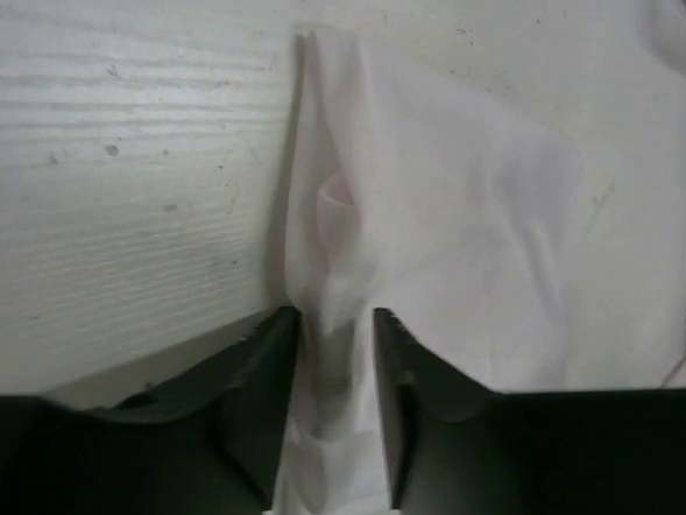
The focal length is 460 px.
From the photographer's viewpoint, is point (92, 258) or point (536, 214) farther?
point (536, 214)

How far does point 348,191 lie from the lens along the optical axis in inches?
5.88

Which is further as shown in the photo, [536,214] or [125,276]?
[536,214]

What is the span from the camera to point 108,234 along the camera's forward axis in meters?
0.113

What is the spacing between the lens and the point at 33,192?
102 mm

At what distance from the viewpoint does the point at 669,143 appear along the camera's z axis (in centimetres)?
44.8

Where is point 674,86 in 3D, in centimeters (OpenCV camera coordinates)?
(32.6, -16.7, 44.3)

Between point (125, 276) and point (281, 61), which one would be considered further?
point (281, 61)

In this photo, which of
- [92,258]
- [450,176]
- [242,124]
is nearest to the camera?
[92,258]

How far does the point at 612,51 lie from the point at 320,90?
0.932 ft

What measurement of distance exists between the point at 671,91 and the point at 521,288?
33.0 centimetres

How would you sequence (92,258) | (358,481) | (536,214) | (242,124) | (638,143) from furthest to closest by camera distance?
1. (638,143)
2. (536,214)
3. (358,481)
4. (242,124)
5. (92,258)

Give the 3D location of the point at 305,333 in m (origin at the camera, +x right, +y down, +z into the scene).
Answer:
(-0.012, 0.026, 0.152)

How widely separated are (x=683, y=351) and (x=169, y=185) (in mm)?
684

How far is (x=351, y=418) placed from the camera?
0.158 metres

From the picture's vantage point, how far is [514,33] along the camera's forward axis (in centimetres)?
23.3

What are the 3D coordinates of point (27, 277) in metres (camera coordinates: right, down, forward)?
(-0.071, 0.005, 0.102)

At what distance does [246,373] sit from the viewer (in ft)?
0.303

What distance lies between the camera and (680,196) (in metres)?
0.496

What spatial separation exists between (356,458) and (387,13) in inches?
6.48

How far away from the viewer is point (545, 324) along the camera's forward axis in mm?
281

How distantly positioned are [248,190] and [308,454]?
89mm

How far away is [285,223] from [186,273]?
0.036m
